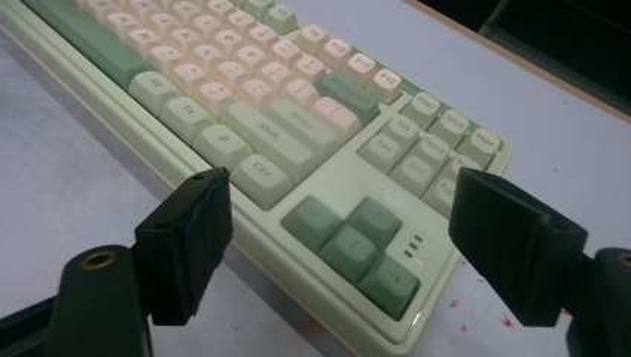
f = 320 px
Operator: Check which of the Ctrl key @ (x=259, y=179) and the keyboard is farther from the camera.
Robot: the keyboard
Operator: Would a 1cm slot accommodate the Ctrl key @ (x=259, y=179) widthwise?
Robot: No.
